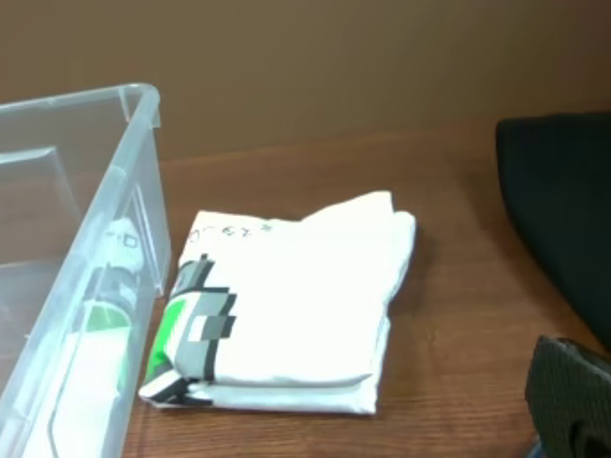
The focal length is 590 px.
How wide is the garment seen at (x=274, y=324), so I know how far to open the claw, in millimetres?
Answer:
It's about 133 mm across.
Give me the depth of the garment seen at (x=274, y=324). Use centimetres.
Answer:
The camera is 33.2 cm from the garment seen at (x=274, y=324).
